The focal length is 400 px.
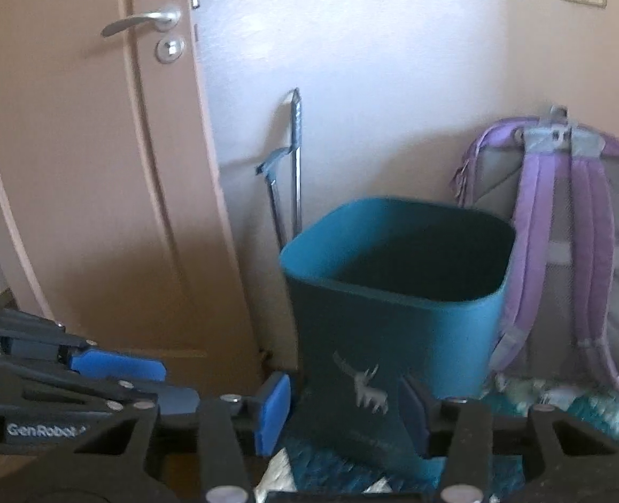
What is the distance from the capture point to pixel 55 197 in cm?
83.3

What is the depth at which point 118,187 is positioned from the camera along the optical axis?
80.4 cm

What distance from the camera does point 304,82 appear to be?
0.72 meters

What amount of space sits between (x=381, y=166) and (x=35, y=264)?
95.1 cm

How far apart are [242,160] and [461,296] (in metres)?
0.55

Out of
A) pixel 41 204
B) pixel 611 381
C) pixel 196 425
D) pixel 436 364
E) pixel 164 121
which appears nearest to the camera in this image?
pixel 196 425

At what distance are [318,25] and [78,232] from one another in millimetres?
719

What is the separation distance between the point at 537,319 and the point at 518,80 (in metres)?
0.41

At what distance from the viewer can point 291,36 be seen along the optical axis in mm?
682

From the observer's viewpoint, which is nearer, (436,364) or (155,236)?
(436,364)

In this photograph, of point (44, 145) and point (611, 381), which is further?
point (44, 145)

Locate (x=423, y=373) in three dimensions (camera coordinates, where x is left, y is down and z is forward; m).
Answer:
(-0.101, 0.108, 0.334)

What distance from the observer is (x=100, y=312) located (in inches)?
38.70

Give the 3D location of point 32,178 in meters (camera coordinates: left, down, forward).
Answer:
(0.696, -0.198, 0.811)

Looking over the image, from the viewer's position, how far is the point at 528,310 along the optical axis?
0.53 metres

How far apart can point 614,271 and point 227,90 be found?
788 millimetres

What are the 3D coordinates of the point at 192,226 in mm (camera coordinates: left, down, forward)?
(249, -55, 820)

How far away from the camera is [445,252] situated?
50.5cm

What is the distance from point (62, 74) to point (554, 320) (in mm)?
1060

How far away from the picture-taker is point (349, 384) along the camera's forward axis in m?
0.39

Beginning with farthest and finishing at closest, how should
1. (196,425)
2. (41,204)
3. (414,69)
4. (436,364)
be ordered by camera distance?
(41,204), (414,69), (436,364), (196,425)

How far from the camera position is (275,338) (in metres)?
1.06

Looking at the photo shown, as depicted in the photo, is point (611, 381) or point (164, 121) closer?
point (611, 381)
